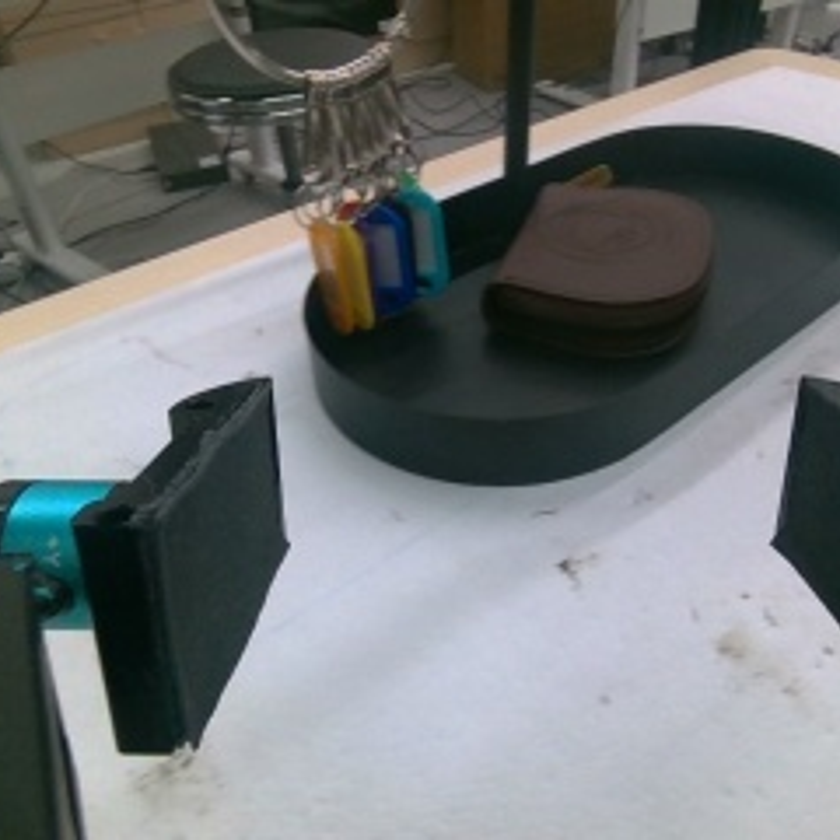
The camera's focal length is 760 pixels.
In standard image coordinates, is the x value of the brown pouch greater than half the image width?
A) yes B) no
A
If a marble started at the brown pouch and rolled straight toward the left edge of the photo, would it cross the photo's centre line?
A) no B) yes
B
